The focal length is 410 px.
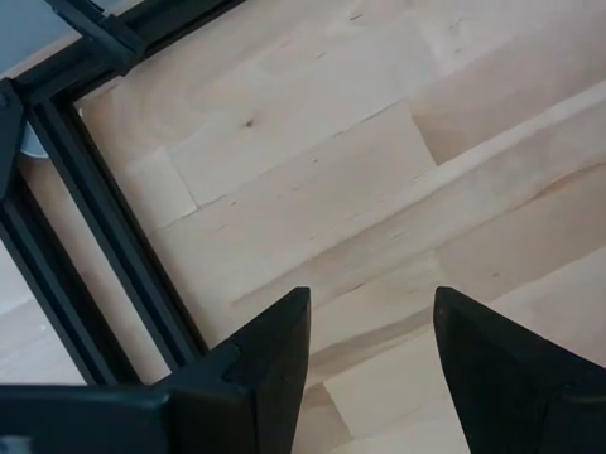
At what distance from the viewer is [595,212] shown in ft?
0.795

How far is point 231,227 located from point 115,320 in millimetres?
104

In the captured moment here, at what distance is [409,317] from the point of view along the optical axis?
0.263m

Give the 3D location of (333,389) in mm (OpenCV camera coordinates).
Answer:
(21, 110, 274)

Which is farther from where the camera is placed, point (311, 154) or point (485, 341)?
point (311, 154)

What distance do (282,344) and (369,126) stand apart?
20.6 cm

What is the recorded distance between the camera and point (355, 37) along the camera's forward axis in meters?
0.251

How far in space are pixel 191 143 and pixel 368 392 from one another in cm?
20.3

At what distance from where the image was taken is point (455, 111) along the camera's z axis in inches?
9.74

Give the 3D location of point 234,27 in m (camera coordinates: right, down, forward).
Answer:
(-0.043, -0.125, 0.260)

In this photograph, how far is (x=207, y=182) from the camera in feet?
0.891

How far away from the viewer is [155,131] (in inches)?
10.73

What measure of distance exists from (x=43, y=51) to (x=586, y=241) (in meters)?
0.368

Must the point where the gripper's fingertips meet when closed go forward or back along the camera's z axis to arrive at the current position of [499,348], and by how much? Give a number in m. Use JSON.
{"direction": "back", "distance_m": 0.039}

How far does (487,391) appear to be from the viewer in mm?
74

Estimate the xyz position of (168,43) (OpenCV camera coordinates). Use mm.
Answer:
(-84, -115, 264)

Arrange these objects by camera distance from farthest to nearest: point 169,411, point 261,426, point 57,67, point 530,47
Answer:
1. point 57,67
2. point 530,47
3. point 261,426
4. point 169,411

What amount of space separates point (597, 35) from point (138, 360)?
36.0cm

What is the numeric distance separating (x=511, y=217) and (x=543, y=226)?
21 mm

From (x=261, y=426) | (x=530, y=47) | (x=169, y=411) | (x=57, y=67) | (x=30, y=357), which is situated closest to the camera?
(x=169, y=411)

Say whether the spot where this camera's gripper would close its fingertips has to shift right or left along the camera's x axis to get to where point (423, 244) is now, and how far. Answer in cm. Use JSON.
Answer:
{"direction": "right", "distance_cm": 5.9}

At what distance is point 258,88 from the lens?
262 mm

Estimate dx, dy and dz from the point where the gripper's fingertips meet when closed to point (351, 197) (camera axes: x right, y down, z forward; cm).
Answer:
(1.3, -3.9, 15.2)

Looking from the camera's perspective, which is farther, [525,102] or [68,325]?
[68,325]

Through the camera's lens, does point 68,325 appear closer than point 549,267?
No

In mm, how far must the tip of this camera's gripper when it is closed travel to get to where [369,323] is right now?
167

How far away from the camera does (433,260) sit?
0.258 metres
